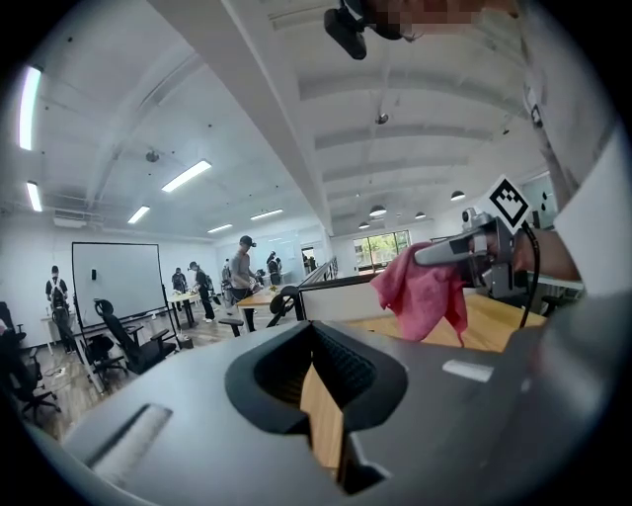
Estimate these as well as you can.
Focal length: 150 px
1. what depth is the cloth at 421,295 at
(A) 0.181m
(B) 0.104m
(A)
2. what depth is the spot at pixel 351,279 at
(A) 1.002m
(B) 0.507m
(A)
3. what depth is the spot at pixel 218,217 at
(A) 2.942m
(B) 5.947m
(B)
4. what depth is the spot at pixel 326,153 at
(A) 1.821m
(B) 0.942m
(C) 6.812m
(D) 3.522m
(D)
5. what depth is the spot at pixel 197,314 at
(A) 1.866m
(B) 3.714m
(B)
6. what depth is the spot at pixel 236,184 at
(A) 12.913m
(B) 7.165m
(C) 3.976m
(C)
